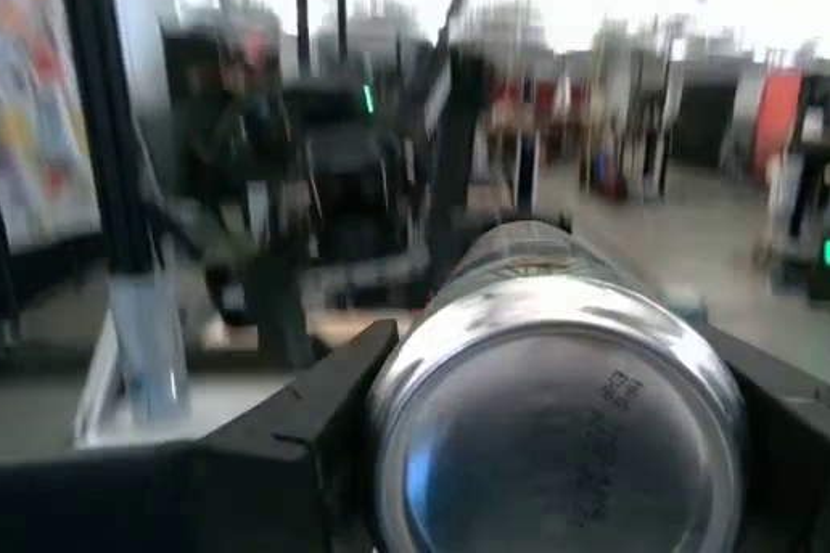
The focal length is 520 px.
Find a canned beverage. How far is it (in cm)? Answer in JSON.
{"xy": [555, 402], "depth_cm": 6.8}
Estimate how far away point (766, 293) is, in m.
3.524
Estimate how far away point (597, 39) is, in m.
4.879
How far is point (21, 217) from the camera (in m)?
2.586
